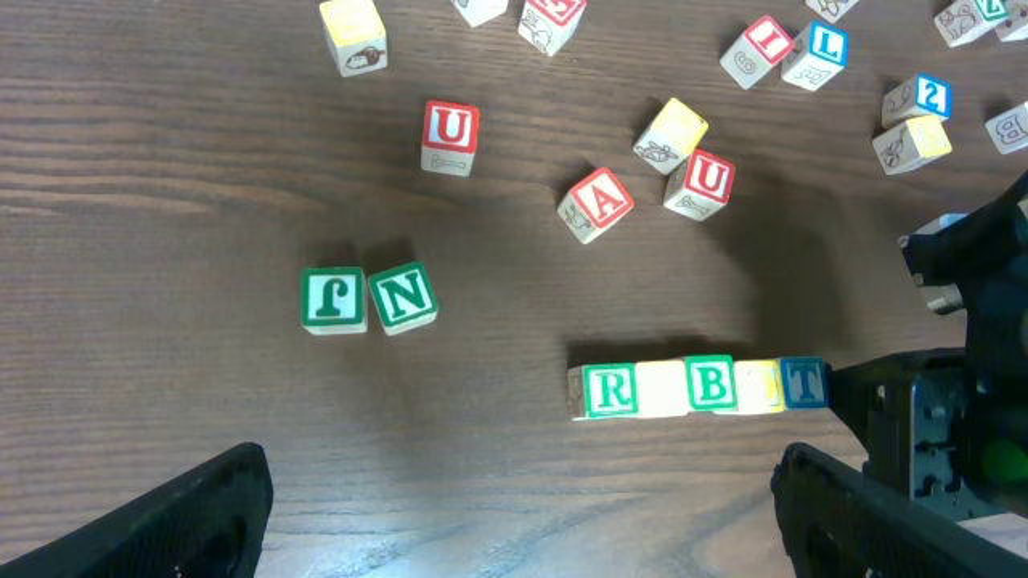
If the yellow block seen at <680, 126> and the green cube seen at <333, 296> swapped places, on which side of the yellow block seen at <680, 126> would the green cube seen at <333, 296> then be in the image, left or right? Right
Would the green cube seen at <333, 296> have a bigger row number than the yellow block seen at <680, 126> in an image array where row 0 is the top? Yes
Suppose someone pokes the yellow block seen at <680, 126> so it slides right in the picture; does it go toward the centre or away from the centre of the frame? Away from the centre
